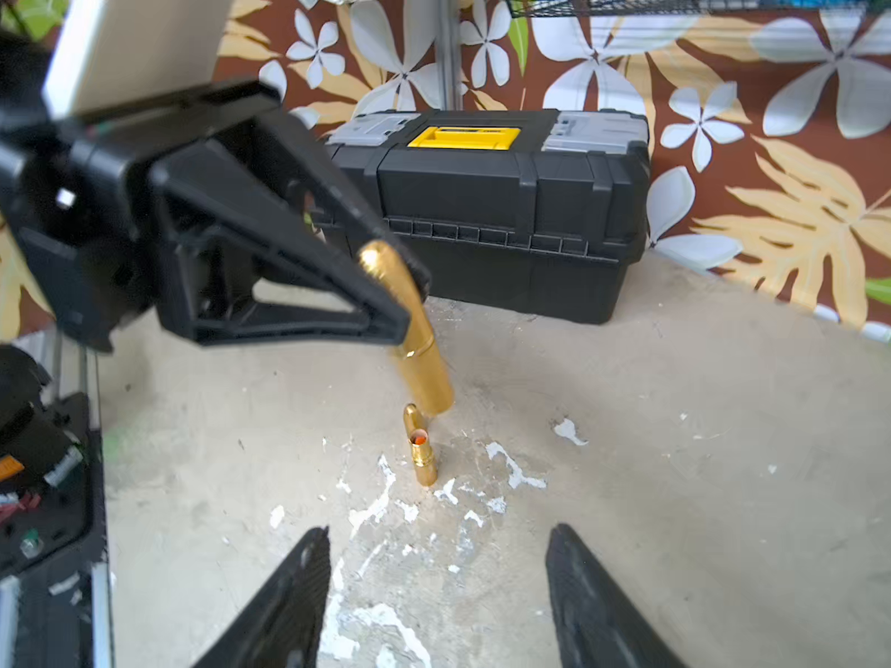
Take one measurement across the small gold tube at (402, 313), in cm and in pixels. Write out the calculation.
Real span ≈ 7.1 cm
Edges: (375, 240), (439, 413)
Apparent span = √((439 - 375)² + (413 - 240)²) = 184 px
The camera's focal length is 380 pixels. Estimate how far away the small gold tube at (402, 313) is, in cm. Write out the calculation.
Depth = focal length × real span / apparent span = 380 × 7.1 / 184 = 14.7 cm
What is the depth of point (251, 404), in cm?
42.2
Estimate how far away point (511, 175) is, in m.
0.38
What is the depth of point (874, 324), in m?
0.43
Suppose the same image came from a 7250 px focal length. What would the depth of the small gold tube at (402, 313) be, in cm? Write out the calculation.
Depth = focal length × real span / apparent span = 7250 × 7.1 / 184 = 279.8 cm
